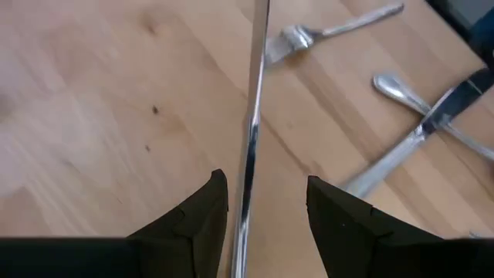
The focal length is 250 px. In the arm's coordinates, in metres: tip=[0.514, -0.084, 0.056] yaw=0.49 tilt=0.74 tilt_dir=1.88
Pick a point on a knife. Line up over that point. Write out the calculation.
Knife: pixel (460, 96)
Where the gripper would land: (251, 202)
Offset right in the image ≈ 0.178 m
Offset up in the image ≈ 0.090 m
Image right, in the arm's axes = (cos(yaw), sin(yaw)) = (cos(0.49), sin(0.49)) = (0.882, 0.471)
Image up, in the arm's axes = (-sin(yaw), cos(yaw)) = (-0.471, 0.882)
Move = offset right × image right + offset up × image up = 0.178 × (0.882, 0.471) + 0.090 × (-0.471, 0.882) = (0.115, 0.163) m
New position = tip + move = (0.514, -0.084) + (0.115, 0.163) = (0.629, 0.079) m
Distance to move = √(0.115² + 0.163²) = 0.199 m
Lined up to begin with (within 0.02 m)? 0.199 ≥ 0.02, so no
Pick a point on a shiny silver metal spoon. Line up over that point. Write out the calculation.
Shiny silver metal spoon: pixel (390, 85)
Where the gripper would land: (251, 202)
Offset right in the image ≈ 0.117 m
Offset up in the image ≈ 0.098 m
Image right, in the arm's axes = (cos(yaw), sin(yaw)) = (cos(0.49), sin(0.49)) = (0.882, 0.471)
Image up, in the arm's axes = (-sin(yaw), cos(yaw)) = (-0.471, 0.882)
Move = offset right × image right + offset up × image up = 0.117 × (0.882, 0.471) + 0.098 × (-0.471, 0.882) = (0.057, 0.142) m
New position = tip + move = (0.514, -0.084) + (0.057, 0.142) = (0.571, 0.058) m
Distance to move = √(0.057² + 0.142²) = 0.153 m
Lined up to begin with (within 0.02 m)? 0.153 ≥ 0.02, so no
